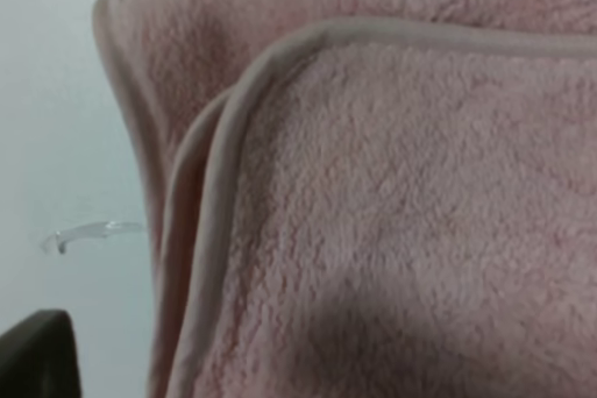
**What 3D move, in the hand's own frame, puts the fingertips on the towel at <414, 222> in cm? A rough figure will do.**
2 centimetres to the right; 0 centimetres up; 5 centimetres forward

